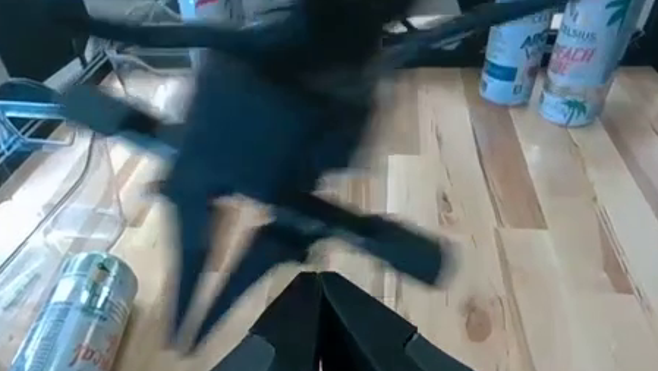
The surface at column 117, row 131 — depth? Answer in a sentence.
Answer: The range from the camera to the surface at column 117, row 131 is 0.194 meters.
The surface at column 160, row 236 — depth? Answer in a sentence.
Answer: The range from the camera to the surface at column 160, row 236 is 0.414 meters.
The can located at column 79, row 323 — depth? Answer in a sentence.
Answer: The range from the camera to the can located at column 79, row 323 is 0.283 meters.
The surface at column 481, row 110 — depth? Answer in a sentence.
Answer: The range from the camera to the surface at column 481, row 110 is 0.570 meters.
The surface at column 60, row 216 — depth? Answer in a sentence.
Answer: The range from the camera to the surface at column 60, row 216 is 0.438 meters.
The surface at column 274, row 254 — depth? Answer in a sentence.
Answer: The range from the camera to the surface at column 274, row 254 is 0.200 meters.
